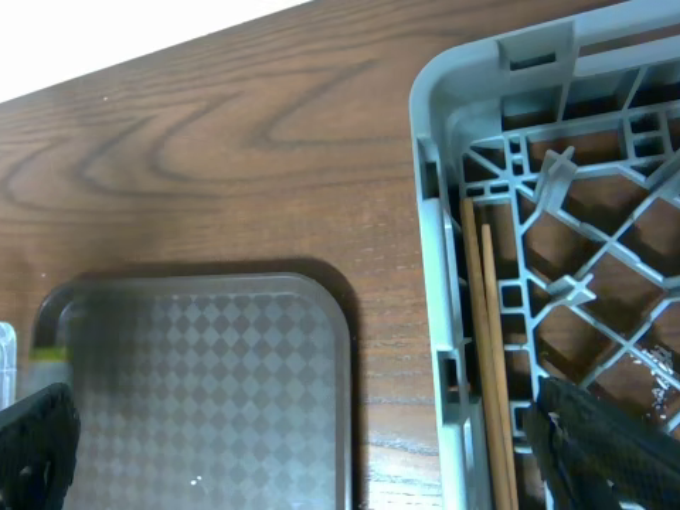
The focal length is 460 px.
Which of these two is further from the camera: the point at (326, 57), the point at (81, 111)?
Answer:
the point at (81, 111)
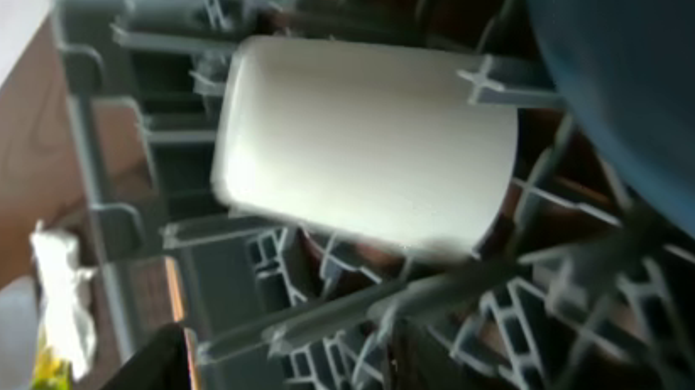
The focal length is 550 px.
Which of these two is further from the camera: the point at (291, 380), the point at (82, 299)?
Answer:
the point at (82, 299)
